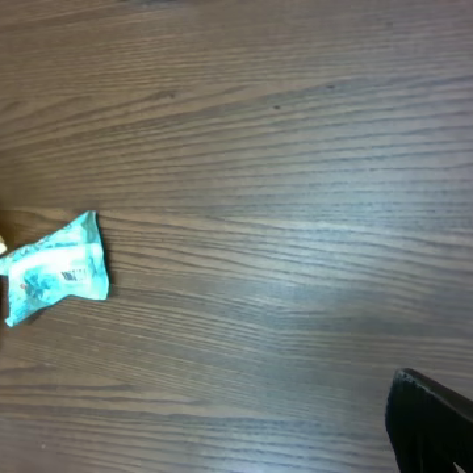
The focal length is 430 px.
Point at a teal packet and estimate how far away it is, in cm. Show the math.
Pixel: (55, 268)
Edges: (10, 281), (103, 253)
Size in the image = √((103 - 10)² + (281 - 253)²) = 97 px
True size ≈ 9.5 cm
Depth = focal length × true size / size in the image = 430 × 9.5 / 97 = 42.1 cm
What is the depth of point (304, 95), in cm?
36.4
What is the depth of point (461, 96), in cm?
32.1
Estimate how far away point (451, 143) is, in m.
0.321
